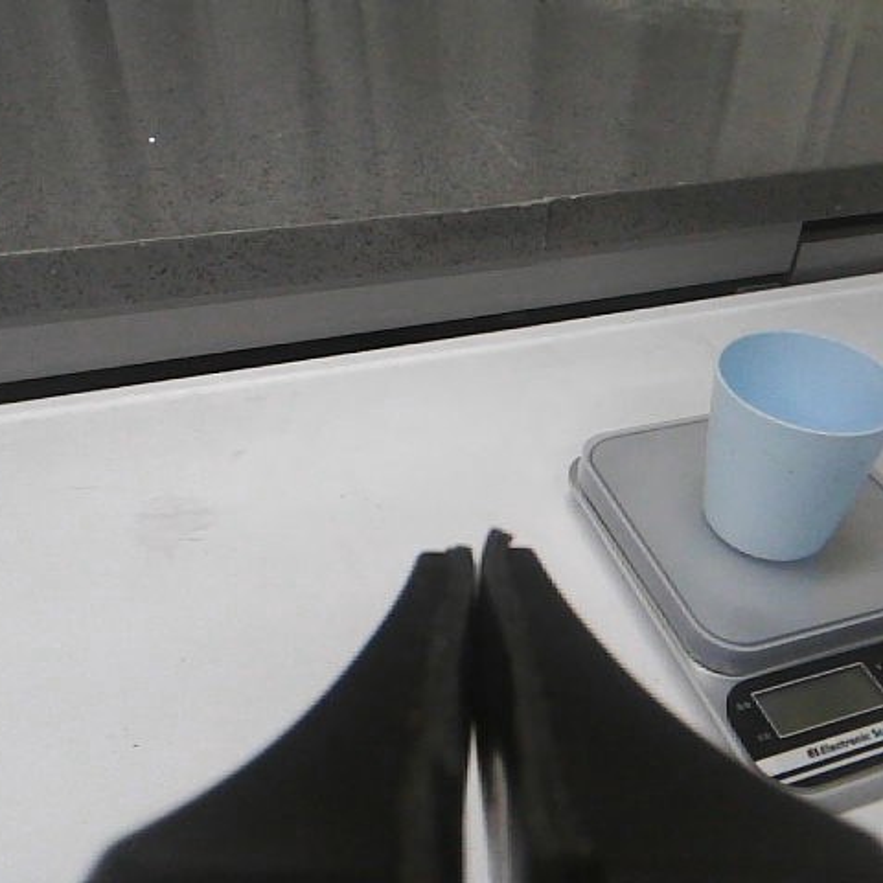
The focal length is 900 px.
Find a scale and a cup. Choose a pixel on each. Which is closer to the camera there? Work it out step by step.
Scale: at (850, 670), depth ≈ 38.1 cm
Cup: at (806, 409), depth ≈ 42.0 cm
Compare the depths: 38.1 < 42.0
Closer: scale
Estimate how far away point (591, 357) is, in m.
0.605
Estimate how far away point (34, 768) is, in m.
0.353
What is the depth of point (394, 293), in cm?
59.4
